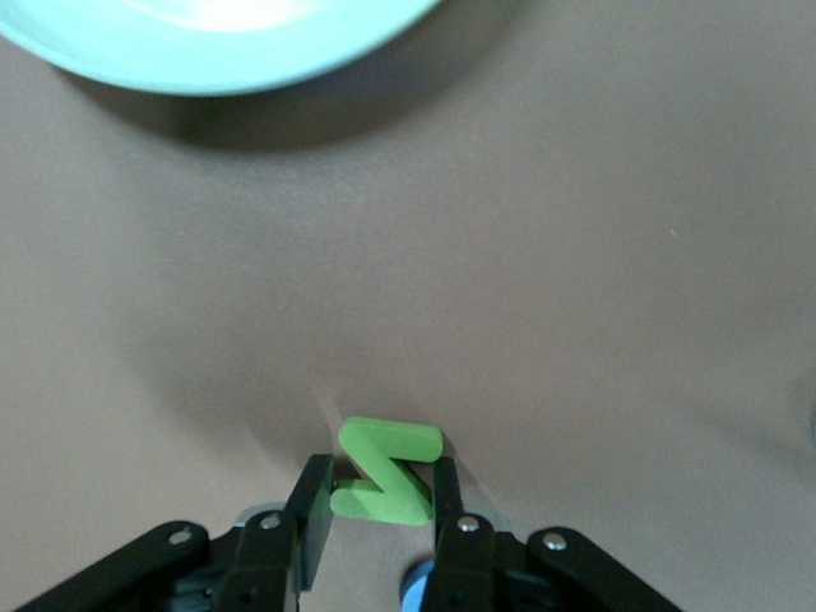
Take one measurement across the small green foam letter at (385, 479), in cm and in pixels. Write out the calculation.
Real size ≈ 3.2 cm
Endpoints: (380, 522), (393, 421)
Size in the image = √((393 − 380)² + (522 − 421)²) = 102 px
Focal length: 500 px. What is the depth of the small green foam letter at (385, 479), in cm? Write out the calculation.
Depth = focal length × real size / size in the image = 500 × 3.2 / 102 = 15.7 cm
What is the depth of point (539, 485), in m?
0.158
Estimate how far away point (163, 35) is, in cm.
15.0
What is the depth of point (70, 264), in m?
0.163
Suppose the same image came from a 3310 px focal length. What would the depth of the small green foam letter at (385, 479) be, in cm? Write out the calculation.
Depth = focal length × real size / size in the image = 3310 × 3.2 / 102 = 103.8 cm
